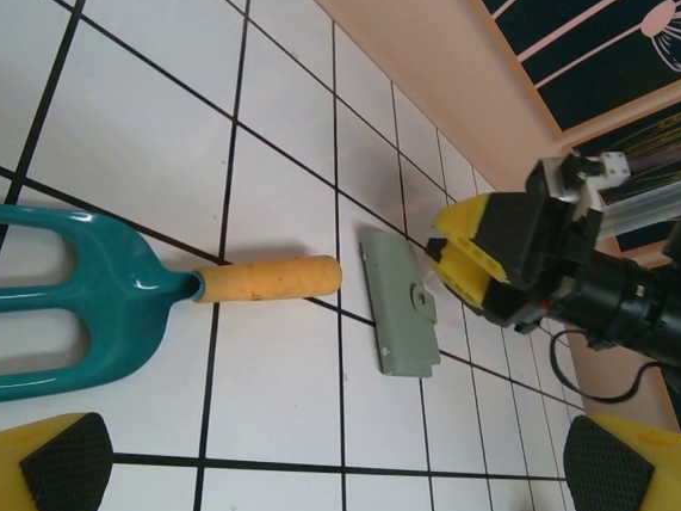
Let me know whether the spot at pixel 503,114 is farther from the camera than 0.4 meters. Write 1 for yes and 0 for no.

1

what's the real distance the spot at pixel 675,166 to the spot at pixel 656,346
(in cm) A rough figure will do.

approximately 59 centimeters

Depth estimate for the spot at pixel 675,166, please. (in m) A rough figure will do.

approximately 0.75 meters

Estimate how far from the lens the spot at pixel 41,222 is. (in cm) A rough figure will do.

approximately 18 centimeters

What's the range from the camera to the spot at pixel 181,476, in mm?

approximately 197 millimeters

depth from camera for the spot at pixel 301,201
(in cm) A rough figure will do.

approximately 33 centimeters

